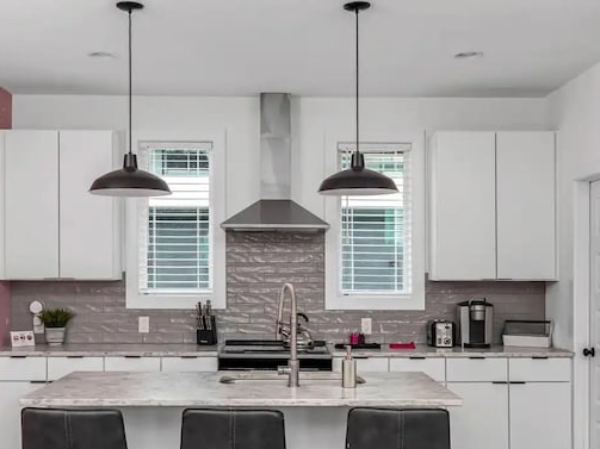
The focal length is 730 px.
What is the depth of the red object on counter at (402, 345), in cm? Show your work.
Opposite edges: (388, 345), (415, 345)
Real size ≈ 19.7 cm
Apparent size = 415 - 388 = 27 px
Distance from the camera = focal length · real size / apparent size = 730 · 19.7 / 27 = 532.6 cm
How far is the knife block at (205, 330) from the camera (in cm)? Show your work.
Opposite edges: (206, 316), (206, 345)
Real size ≈ 21.9 cm
Apparent size = 345 - 316 = 29 px
Distance from the camera = focal length · real size / apparent size = 730 · 21.9 / 29 = 551.3 cm
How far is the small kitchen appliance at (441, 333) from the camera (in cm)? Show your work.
Opposite edges: (427, 333), (456, 333)
Real size ≈ 21.2 cm
Apparent size = 456 - 427 = 29 px
Distance from the camera = focal length · real size / apparent size = 730 · 21.2 / 29 = 533.7 cm
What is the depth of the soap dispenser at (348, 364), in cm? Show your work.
Opposite edges: (349, 345), (349, 388)
Real size ≈ 20.5 cm
Apparent size = 388 - 345 = 43 px
Distance from the camera = focal length · real size / apparent size = 730 · 20.5 / 43 = 348.0 cm
